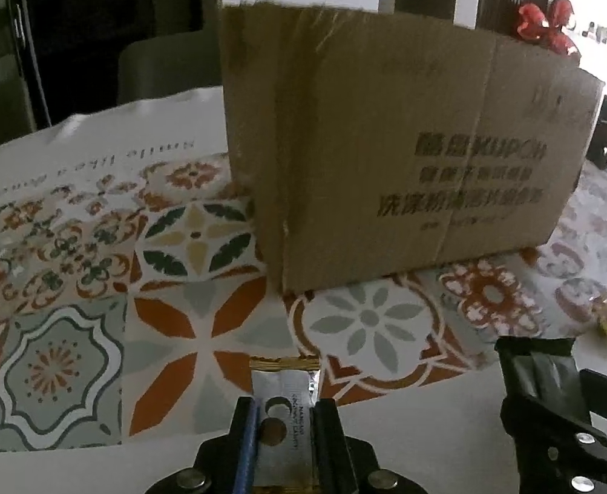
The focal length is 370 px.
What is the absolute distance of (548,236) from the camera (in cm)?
25.5

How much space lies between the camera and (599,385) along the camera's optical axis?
4.91 inches

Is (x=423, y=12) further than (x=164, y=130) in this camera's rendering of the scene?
Yes

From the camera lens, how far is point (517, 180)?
0.202 meters

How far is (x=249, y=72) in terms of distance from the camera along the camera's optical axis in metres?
0.166

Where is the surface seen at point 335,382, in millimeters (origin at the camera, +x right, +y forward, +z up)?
(16, 168, -63)

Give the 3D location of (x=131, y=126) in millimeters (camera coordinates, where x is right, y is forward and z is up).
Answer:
(-231, 458, 174)

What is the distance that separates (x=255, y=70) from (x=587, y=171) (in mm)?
537

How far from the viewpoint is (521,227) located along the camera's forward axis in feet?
0.770

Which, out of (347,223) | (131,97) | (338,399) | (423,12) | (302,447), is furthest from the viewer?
(423,12)

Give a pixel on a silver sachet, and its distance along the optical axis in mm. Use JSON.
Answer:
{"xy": [284, 419], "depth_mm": 101}

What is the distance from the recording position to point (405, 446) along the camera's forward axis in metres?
0.142

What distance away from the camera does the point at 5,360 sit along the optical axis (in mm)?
164

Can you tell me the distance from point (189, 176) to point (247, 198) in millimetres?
76

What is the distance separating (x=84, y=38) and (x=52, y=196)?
4.169 ft

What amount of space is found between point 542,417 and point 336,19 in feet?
0.543

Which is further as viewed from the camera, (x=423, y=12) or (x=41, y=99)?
(x=423, y=12)

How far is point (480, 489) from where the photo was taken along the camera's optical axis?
4.86 inches
